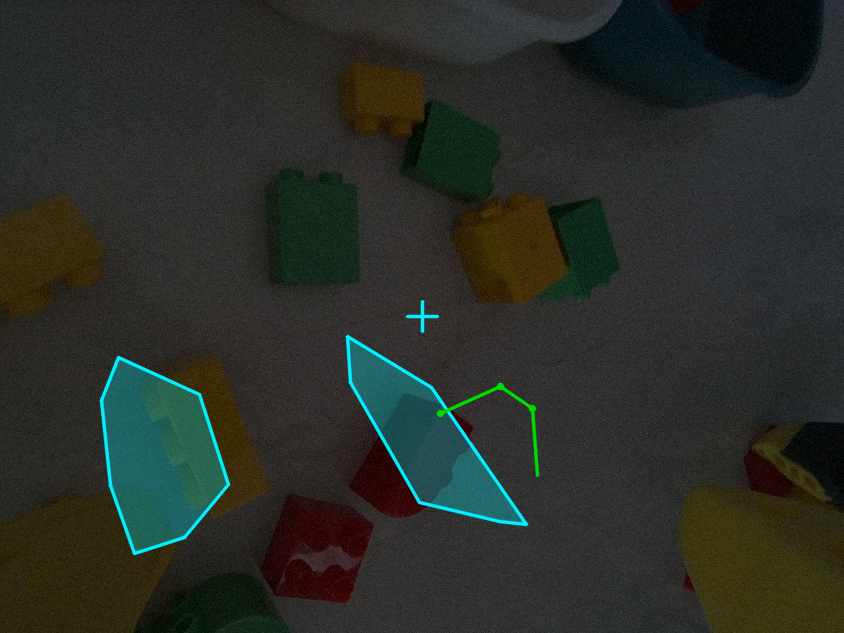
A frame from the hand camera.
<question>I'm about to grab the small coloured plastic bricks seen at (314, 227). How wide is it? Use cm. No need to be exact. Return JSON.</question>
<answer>{"value_cm": 3}</answer>
